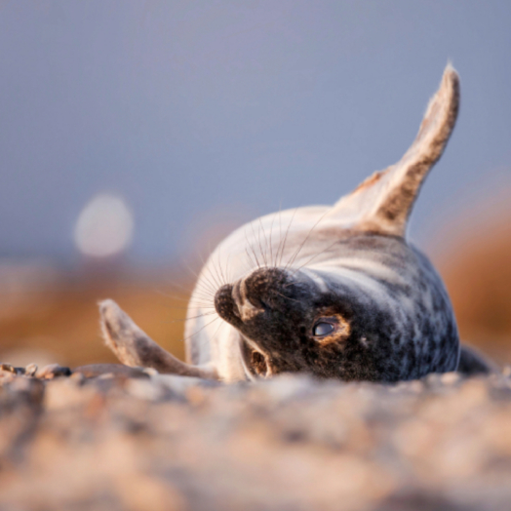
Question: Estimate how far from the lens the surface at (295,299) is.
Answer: 75.9cm

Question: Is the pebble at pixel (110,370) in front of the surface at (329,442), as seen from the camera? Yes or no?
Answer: no

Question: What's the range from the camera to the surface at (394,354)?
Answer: 82.8cm

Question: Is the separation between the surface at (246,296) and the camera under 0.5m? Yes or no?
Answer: no

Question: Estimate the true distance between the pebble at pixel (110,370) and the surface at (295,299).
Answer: 23.2cm

